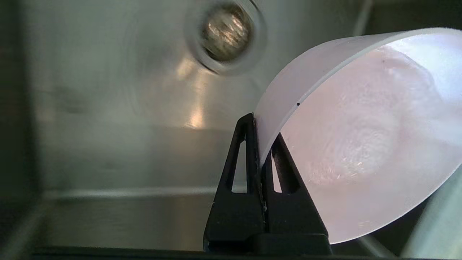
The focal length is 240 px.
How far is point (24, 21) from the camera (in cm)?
24.1
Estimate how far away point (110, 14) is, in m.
0.29
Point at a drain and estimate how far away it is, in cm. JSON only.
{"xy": [225, 27], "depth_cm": 34.0}
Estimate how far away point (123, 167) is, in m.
0.36
